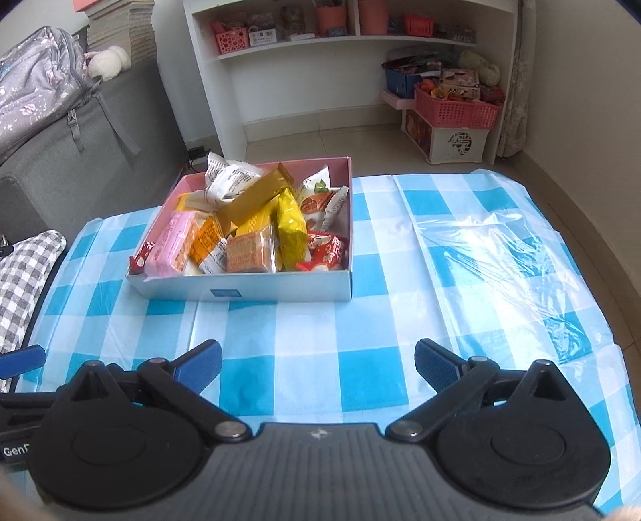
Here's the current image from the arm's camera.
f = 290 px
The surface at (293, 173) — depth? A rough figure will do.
16 in

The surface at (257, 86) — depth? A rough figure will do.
41 in

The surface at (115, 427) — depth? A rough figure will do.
2 in

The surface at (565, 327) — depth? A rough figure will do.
9 in

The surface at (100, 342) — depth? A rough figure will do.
11 in

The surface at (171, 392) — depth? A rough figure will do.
3 in

